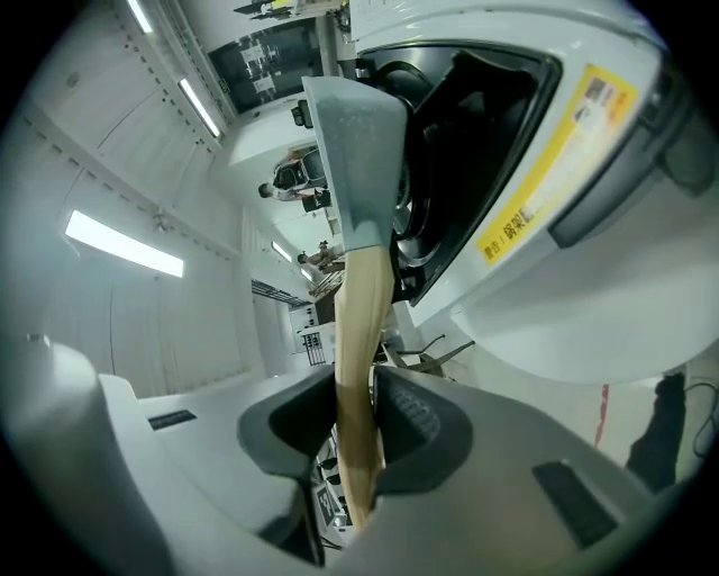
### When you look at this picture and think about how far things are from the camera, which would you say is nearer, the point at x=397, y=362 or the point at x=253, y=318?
point at x=397, y=362

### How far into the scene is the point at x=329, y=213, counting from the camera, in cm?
357

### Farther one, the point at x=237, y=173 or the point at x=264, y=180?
point at x=264, y=180

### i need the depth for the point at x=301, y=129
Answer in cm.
216

